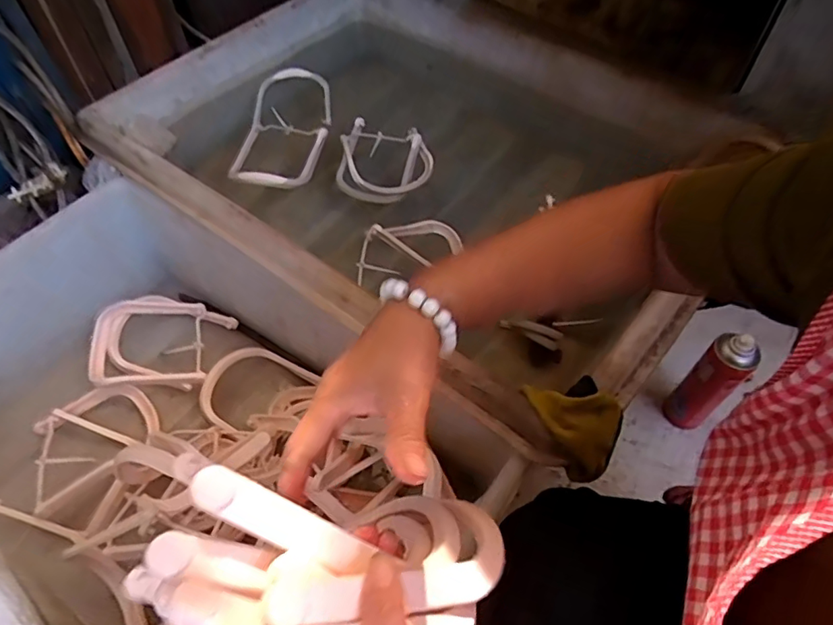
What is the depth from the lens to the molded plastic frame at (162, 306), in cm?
97.7
